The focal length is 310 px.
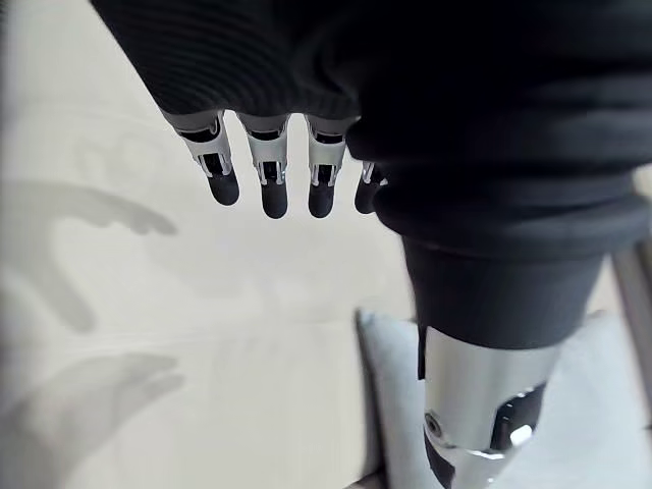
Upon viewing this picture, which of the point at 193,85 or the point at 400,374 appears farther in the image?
the point at 400,374

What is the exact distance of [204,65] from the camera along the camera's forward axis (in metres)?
0.071

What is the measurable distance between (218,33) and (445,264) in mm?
66

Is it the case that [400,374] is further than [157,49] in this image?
Yes

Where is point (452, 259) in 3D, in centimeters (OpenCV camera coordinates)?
(2.3, 0.1, 6.1)

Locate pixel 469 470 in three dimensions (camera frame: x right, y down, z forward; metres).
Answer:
(0.038, 0.060, 0.086)

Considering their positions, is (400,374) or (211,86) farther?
(400,374)

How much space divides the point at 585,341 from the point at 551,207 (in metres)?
0.624

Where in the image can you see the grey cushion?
[392,406]

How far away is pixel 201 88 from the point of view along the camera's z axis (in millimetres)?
80

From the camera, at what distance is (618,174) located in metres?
0.048

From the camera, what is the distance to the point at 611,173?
0.047 m

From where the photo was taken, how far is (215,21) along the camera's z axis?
0.197ft

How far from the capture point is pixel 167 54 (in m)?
0.067

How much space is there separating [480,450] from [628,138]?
0.258ft

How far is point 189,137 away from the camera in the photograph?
0.124m

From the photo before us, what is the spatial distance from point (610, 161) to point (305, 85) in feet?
0.206

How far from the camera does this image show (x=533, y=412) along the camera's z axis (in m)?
0.076
